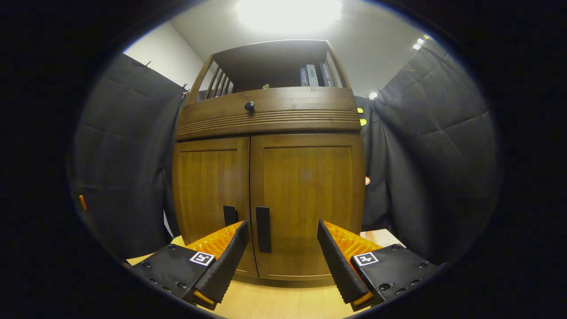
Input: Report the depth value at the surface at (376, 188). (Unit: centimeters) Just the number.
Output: 96.4
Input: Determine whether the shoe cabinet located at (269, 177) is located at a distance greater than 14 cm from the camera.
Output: Yes.
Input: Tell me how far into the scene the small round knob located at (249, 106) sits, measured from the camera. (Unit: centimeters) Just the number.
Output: 32.9
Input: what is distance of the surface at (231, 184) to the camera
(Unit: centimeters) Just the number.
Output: 33.3
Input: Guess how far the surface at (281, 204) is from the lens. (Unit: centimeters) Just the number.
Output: 31.7
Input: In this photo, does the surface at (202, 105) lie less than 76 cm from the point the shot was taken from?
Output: Yes.
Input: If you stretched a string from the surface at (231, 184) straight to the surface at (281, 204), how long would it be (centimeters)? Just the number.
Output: 13.4
